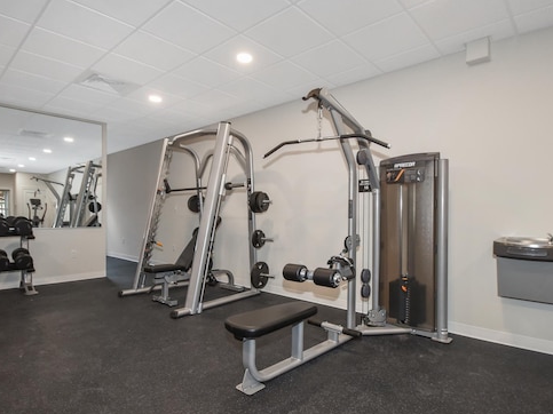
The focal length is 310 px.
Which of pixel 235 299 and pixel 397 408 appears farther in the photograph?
pixel 235 299

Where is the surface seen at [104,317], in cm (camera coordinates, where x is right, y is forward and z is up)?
(-183, 352, -120)

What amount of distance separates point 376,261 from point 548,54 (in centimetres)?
223

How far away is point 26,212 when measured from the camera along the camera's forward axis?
5207mm

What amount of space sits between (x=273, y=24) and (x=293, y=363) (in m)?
2.64

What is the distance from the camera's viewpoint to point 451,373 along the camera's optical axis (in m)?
2.11

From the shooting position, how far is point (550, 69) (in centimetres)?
241

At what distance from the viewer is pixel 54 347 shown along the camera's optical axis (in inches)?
108

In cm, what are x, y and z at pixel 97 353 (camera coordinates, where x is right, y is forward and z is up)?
(-141, 259, -117)

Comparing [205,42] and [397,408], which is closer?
[397,408]

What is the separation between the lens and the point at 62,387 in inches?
82.7

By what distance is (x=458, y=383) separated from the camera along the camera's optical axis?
198 centimetres

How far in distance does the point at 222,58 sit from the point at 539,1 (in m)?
2.64

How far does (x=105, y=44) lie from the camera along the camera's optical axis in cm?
301

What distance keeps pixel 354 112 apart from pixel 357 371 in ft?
8.98

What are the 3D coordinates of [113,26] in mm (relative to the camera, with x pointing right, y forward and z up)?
(-1316, 2732, 1472)

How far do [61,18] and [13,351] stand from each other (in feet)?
8.77

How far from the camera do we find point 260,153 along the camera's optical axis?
4769 millimetres

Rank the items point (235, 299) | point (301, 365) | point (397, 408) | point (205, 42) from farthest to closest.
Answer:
point (235, 299) → point (205, 42) → point (301, 365) → point (397, 408)

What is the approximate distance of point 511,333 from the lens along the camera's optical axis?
252 cm

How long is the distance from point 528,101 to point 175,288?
4811mm

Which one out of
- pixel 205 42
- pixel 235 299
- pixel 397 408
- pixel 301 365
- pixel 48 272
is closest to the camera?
pixel 397 408

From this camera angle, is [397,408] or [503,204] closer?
[397,408]
